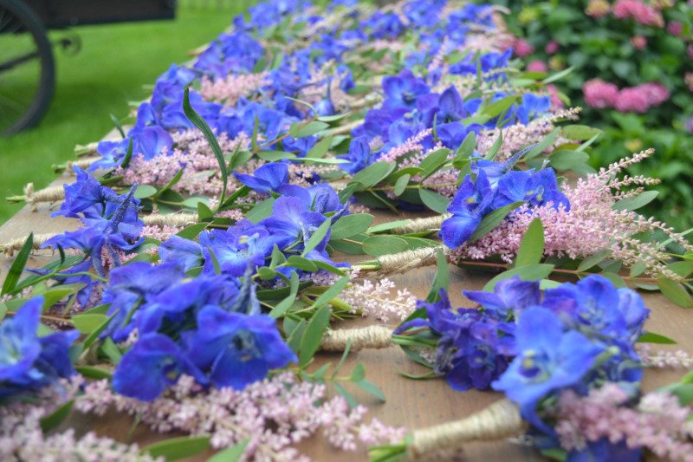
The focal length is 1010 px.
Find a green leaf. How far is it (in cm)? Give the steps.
Location: (209, 139)
Edge pixels: (185, 87), (223, 203)
Apparent size = √((223 - 185)² + (203 - 87)²) = 122 px
Physical size ≈ 6.3 cm
Depth = focal length · physical size / apparent size = 1010 · 6.3 / 122 = 52.2 cm
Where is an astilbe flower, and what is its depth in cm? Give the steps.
Location: (246, 416)
Edge pixels: (77, 400), (402, 429)
Apparent size = √((402 - 77)² + (429 - 400)²) = 326 px
Physical size ≈ 12.4 cm
Depth = focal length · physical size / apparent size = 1010 · 12.4 / 326 = 38.4 cm
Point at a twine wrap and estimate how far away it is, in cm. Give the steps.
Location: (469, 429)
Edge pixels: (407, 448), (520, 415)
Apparent size = √((520 - 407)² + (448 - 415)²) = 118 px
Physical size ≈ 4.3 cm
Depth = focal length · physical size / apparent size = 1010 · 4.3 / 118 = 36.8 cm
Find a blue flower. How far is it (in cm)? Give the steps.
Location: (545, 361)
Edge pixels: (522, 416), (562, 324)
Apparent size = √((562 - 522)² + (416 - 324)²) = 100 px
Physical size ≈ 3.6 cm
Depth = focal length · physical size / apparent size = 1010 · 3.6 / 100 = 36.4 cm
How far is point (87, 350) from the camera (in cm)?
41.3
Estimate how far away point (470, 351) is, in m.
0.407
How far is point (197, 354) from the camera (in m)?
0.382
